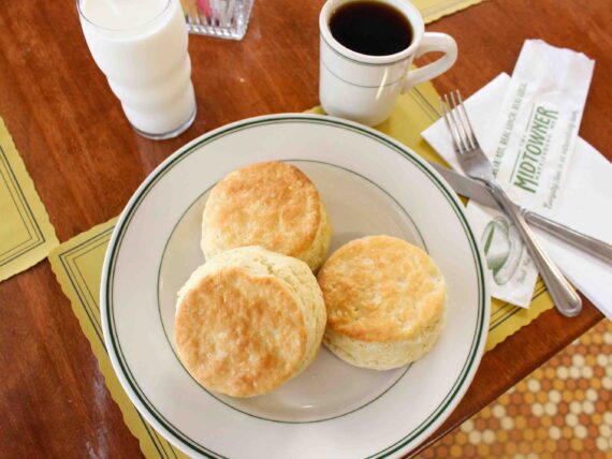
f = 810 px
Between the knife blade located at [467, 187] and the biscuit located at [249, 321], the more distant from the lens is the knife blade.
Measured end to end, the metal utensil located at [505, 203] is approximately 0.175 metres.
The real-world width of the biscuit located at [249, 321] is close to 0.091 metres.
